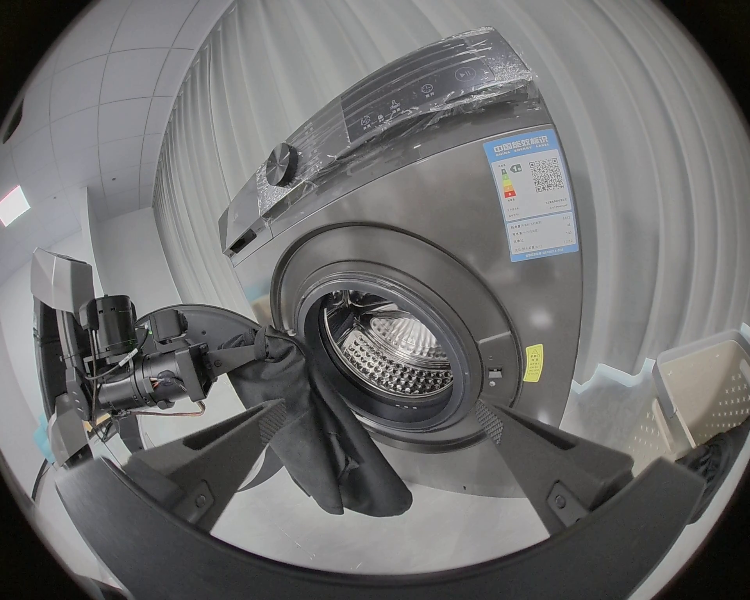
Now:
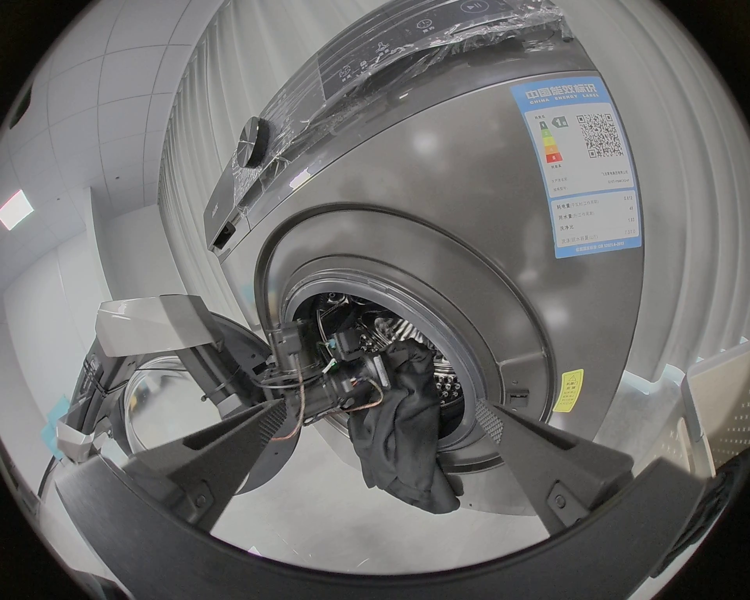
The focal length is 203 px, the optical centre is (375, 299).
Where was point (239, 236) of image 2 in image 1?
[260, 242]
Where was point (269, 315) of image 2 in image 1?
[281, 311]
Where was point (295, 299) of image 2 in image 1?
[311, 296]
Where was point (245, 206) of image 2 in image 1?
[270, 217]
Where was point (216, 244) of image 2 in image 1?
[232, 248]
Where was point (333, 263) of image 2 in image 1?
[347, 267]
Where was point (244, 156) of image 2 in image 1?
[274, 176]
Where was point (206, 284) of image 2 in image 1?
[199, 283]
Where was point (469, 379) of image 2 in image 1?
[455, 357]
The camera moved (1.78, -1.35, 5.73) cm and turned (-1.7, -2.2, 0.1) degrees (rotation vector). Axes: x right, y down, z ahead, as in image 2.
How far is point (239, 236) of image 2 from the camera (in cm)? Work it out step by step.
Same point in image 1: (260, 242)
Lens distortion: too large to triangulate
Depth by eye ≈ 27.2 cm
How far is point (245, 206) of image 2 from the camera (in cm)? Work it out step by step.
Same point in image 1: (270, 217)
Lens distortion: too large to triangulate
Depth by eye ≈ 22.6 cm
